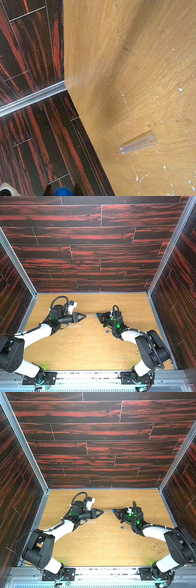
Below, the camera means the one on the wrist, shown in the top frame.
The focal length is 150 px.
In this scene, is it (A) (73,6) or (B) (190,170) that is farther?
(A) (73,6)

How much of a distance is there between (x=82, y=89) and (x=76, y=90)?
86mm

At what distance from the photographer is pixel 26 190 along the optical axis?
61.1cm

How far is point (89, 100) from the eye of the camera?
481mm

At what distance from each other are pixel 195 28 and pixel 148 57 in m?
0.059

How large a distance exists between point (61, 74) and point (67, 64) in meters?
0.193

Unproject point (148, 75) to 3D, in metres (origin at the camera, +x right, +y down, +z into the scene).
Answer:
(0.063, -0.027, 0.223)

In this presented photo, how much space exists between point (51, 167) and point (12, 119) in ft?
1.073

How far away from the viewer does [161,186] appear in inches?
11.57

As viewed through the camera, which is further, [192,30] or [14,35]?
[14,35]

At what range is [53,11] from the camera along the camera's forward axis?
1.395ft

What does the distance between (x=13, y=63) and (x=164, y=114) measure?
49.4 centimetres

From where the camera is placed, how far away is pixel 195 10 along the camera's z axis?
150mm

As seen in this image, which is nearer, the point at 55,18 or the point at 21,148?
the point at 55,18

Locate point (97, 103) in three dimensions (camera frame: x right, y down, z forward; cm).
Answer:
(-0.5, 1.6, 42.3)

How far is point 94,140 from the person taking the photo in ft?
2.008

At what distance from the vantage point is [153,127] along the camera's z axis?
9.98 inches

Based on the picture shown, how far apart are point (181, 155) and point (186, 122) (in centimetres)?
5.2

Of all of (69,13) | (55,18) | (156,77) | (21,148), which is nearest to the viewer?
(156,77)

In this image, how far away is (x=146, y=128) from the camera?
27.0cm

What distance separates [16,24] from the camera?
0.378 metres

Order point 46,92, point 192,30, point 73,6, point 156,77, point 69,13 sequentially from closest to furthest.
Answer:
1. point 192,30
2. point 156,77
3. point 73,6
4. point 69,13
5. point 46,92

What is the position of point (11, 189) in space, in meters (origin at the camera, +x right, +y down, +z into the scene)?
(-0.135, 0.136, 0.197)
